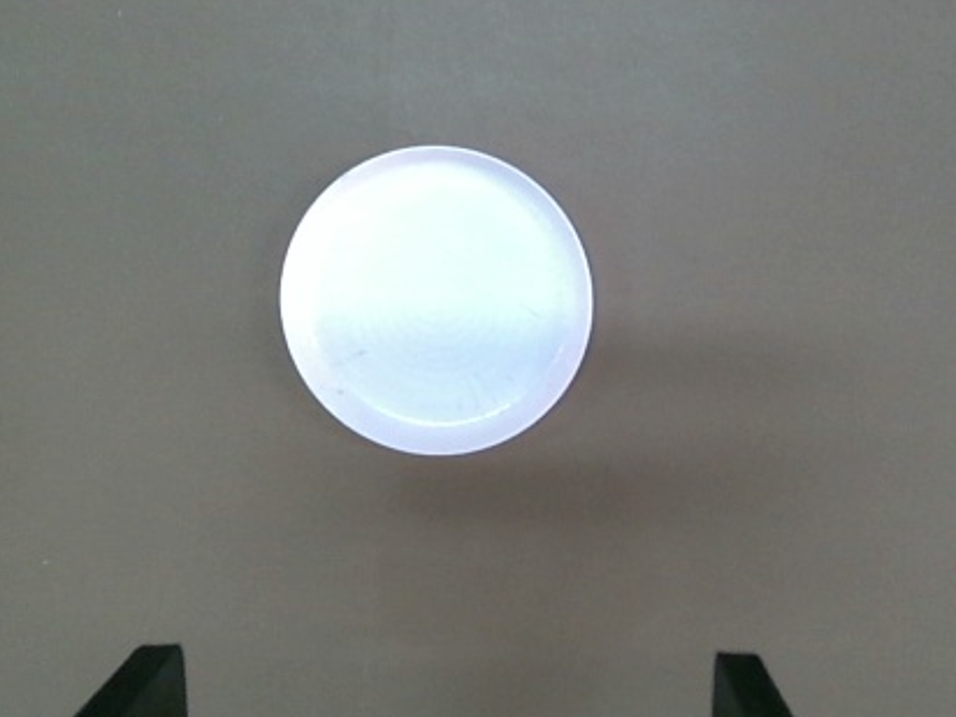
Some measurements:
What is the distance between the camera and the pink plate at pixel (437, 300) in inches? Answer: around 21.5 inches
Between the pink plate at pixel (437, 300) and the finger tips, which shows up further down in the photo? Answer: the finger tips
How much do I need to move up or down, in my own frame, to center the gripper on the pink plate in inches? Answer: 1.7 inches up
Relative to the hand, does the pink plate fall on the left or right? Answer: left
